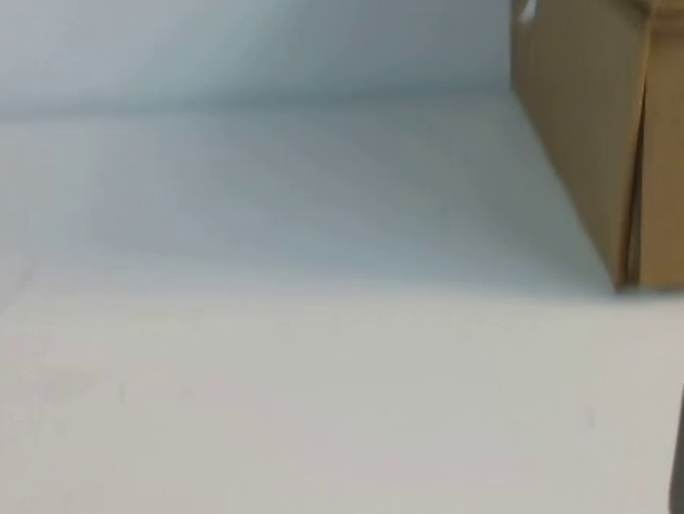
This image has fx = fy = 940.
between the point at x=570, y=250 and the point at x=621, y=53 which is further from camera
The point at x=570, y=250.
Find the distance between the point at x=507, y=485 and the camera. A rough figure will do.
28 centimeters.
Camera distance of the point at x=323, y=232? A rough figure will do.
43 centimeters.
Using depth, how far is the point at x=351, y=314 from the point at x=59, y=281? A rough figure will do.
13 centimeters.
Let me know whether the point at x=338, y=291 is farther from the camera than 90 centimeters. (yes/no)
No.
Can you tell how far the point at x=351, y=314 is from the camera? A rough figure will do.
36 centimeters.
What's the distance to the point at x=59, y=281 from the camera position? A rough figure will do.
40 centimeters.
